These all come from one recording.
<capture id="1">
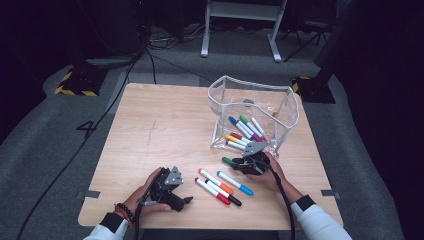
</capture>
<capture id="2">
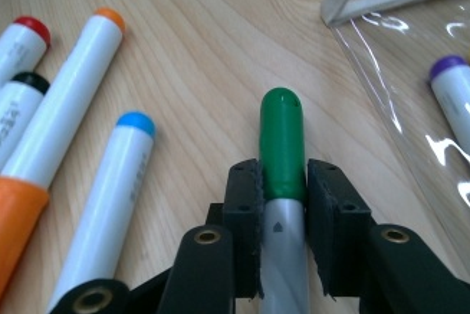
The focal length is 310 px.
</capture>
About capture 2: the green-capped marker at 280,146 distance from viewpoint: 9 cm.
